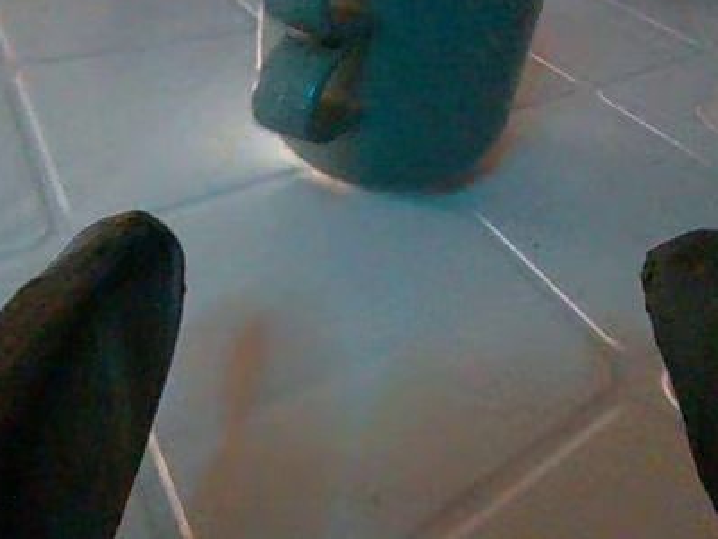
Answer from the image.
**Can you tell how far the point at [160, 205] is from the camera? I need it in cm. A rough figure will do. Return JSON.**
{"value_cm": 17}

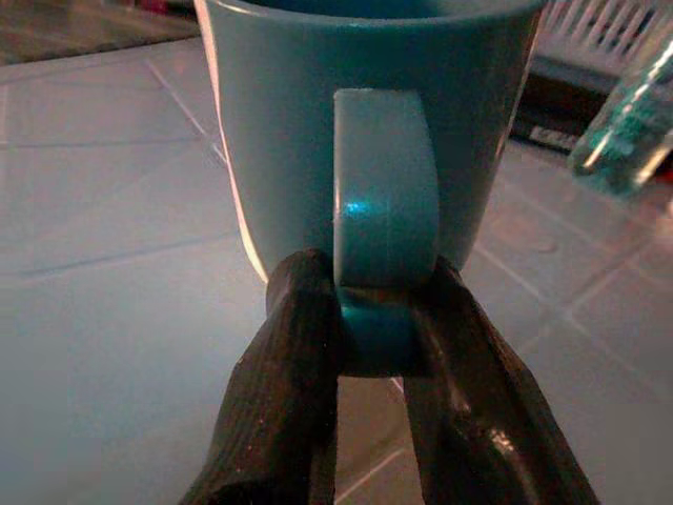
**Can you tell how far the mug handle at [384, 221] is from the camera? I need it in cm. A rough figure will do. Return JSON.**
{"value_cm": 6}

